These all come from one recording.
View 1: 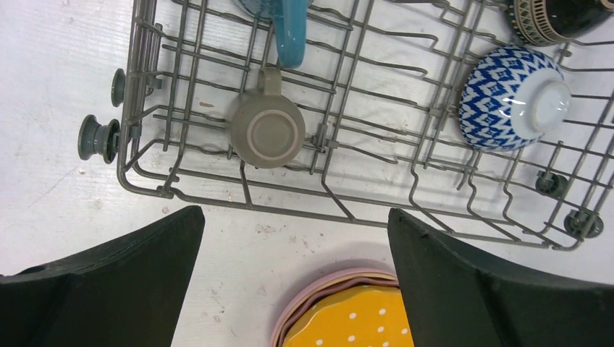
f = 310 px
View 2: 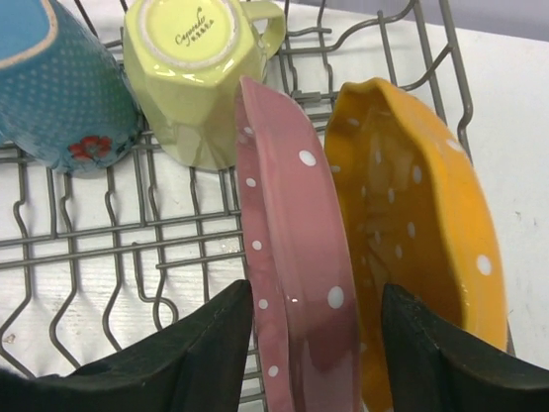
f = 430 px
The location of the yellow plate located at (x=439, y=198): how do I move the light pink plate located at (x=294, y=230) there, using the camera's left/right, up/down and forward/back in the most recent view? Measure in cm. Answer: right by 4.7 cm, then up by 1.0 cm, then forward by 0.9 cm
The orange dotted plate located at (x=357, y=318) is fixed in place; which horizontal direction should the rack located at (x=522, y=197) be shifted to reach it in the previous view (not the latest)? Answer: left
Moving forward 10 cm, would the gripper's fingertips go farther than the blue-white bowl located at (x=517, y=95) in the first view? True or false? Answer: false
